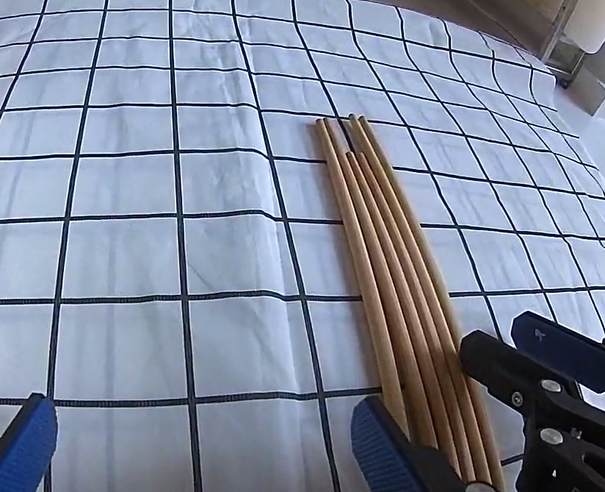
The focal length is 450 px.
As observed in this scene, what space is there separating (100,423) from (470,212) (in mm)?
209

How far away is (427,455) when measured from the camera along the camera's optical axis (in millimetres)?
89

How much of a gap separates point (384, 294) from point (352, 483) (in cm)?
7.6

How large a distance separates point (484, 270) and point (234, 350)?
0.442ft

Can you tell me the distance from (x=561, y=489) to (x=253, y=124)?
0.205 meters

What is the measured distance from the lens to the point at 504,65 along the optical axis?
1.207 feet

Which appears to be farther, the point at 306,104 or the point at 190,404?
the point at 306,104

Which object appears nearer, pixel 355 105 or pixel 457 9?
pixel 355 105

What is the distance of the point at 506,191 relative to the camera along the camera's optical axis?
0.264m

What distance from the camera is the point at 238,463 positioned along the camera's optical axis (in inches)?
5.03

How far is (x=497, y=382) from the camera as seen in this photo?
0.145 meters

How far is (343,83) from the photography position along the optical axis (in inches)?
11.06

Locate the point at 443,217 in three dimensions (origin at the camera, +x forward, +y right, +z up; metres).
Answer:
(0.228, 0.074, 0.016)

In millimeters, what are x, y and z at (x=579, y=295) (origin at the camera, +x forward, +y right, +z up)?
(230, 167, -24)

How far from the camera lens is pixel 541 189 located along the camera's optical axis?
27.9 centimetres

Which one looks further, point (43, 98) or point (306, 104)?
point (306, 104)

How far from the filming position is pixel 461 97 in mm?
322

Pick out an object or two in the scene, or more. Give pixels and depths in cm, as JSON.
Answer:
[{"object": "white checked cloth", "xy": [205, 229], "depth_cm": 17.9}]
